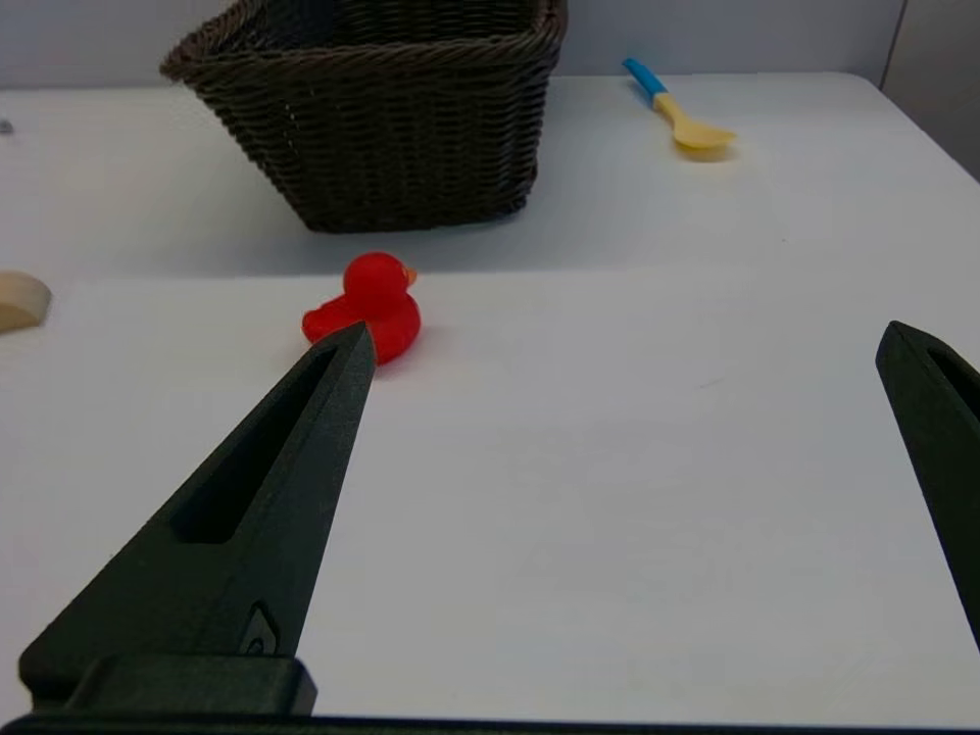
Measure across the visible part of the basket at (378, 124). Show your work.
True size ≈ 16.2 cm
Opposite edges: (215, 116), (543, 116)
Size in the image = 543 - 215 = 328 px
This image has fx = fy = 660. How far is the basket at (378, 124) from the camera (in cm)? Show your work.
Distance = focal length * true size / size in the image = 660 * 16.2 / 328 = 32.6 cm
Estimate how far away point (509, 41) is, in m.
0.292
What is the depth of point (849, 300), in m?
0.317
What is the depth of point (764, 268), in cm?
34.1
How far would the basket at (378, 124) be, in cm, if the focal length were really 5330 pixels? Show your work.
Distance = focal length * true size / size in the image = 5330 * 16.2 / 328 = 263.2 cm
